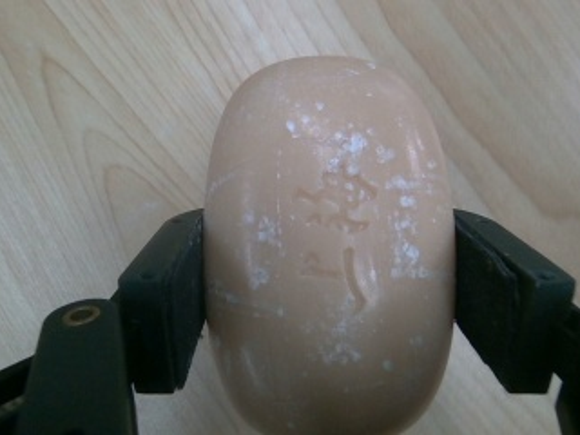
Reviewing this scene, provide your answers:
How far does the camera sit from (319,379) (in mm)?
70

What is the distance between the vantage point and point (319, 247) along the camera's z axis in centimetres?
7.2

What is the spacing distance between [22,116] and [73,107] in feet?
0.059

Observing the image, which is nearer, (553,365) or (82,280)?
(553,365)

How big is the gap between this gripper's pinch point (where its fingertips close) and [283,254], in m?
0.041

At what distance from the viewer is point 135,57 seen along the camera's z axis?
0.140 meters

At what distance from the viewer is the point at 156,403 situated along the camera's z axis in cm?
12.7

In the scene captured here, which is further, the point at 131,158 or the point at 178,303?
the point at 131,158

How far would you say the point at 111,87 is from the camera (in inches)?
5.46

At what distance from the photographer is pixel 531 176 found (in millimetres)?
136

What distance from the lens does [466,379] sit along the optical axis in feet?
0.419

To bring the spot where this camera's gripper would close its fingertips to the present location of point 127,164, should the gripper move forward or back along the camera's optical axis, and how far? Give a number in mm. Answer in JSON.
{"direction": "forward", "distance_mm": 23}

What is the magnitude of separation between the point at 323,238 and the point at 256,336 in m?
0.022

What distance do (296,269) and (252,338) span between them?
15mm

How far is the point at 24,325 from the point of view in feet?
0.426

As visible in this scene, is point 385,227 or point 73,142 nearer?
point 385,227

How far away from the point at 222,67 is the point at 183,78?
0.014 meters

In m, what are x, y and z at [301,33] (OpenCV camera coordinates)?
(0.004, -0.066, 0.141)

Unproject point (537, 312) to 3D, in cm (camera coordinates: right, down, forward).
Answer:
(4.2, 1.6, 6.6)

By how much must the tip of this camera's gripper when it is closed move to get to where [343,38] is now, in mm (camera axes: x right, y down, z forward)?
(9, -71, 29)

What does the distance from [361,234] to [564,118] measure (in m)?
0.114

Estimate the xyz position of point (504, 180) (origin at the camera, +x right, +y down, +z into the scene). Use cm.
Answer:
(7.5, -1.3, 13.5)

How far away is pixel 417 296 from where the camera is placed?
74 mm

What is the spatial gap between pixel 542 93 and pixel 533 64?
11 millimetres

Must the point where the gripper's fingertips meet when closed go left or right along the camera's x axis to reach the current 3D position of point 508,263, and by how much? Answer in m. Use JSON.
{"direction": "right", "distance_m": 0.030}
